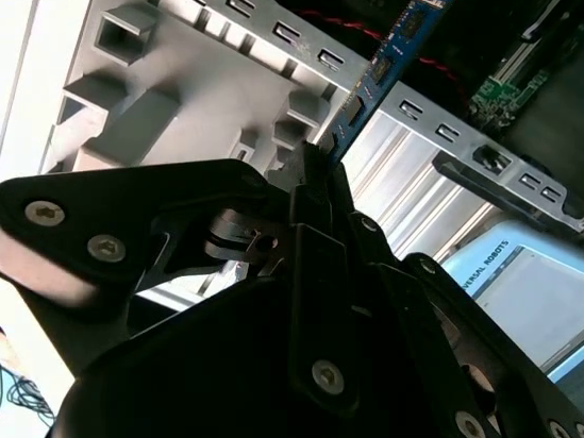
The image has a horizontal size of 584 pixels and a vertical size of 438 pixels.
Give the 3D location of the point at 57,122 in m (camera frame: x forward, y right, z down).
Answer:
(0.324, -0.184, -0.076)

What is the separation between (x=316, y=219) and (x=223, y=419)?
0.06 m

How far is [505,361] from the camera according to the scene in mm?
99

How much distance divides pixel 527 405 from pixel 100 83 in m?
0.36

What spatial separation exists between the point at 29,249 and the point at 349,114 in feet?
0.37

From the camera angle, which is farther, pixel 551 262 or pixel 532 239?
pixel 551 262

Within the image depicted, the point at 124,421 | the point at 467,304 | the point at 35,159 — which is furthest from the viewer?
the point at 35,159

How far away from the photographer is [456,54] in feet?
1.04

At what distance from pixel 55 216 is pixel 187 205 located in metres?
0.03

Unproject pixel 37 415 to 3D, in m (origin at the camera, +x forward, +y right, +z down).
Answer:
(1.779, -1.074, 0.829)

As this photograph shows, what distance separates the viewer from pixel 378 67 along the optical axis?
0.14 metres

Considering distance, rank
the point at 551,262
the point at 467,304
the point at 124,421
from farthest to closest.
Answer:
1. the point at 551,262
2. the point at 467,304
3. the point at 124,421

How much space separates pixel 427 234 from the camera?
1.437ft

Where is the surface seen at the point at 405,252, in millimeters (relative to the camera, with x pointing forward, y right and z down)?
(450, 120, 35)

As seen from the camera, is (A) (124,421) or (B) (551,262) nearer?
(A) (124,421)

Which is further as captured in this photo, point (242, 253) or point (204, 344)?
point (242, 253)

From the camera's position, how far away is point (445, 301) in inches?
4.47

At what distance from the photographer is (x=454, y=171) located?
24.5cm

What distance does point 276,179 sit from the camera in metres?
0.14

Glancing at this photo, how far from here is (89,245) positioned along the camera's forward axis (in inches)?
2.95

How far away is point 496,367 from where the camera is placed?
0.10m

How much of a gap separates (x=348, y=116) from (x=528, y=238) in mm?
325

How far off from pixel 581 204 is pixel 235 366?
0.796 feet
